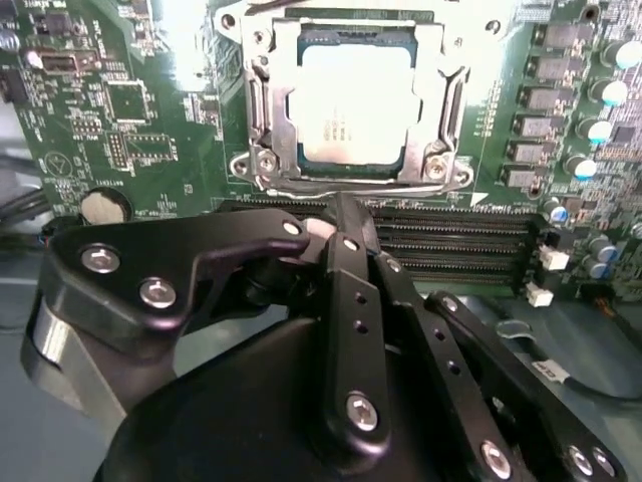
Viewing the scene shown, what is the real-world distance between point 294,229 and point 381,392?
0.057 metres

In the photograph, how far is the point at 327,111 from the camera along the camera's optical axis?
15.2cm

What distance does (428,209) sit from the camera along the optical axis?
0.178 metres

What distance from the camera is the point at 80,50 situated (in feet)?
0.507

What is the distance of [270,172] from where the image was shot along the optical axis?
0.169 metres

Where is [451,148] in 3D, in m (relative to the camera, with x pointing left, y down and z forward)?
(-0.053, -0.036, 0.159)

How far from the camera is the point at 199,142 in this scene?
0.558ft

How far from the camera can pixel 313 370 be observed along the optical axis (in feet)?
0.243

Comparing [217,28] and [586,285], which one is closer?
[217,28]

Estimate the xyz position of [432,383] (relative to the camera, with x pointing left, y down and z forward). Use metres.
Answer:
(-0.023, 0.029, 0.080)

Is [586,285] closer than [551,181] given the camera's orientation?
No

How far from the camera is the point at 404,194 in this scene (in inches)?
6.82

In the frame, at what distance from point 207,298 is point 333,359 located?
0.123 ft

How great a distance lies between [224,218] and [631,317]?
20.1 centimetres

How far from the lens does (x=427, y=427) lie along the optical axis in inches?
2.95

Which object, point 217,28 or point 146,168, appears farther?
point 146,168

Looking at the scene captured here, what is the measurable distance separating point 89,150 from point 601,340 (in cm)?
24.4

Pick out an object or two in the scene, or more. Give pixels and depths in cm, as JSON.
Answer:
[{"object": "cpu", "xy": [353, 100], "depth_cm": 15.0}, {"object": "socket", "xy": [263, 109], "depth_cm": 15.6}, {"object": "motherboard", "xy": [121, 111], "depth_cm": 16.6}]
